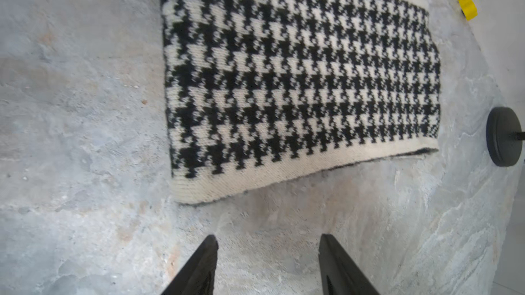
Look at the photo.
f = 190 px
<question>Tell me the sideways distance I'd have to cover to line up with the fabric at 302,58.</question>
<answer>3.3 centimetres to the right.</answer>
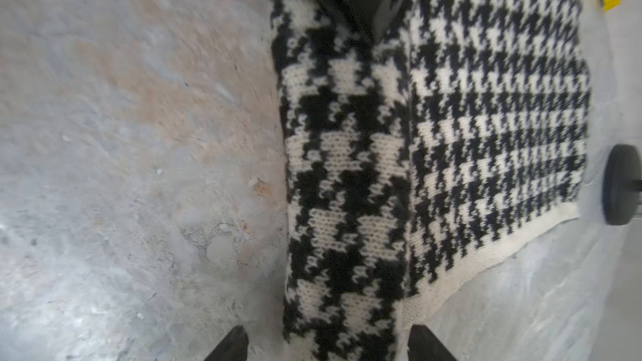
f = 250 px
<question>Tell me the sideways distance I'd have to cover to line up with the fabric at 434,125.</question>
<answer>6.7 centimetres to the right.</answer>
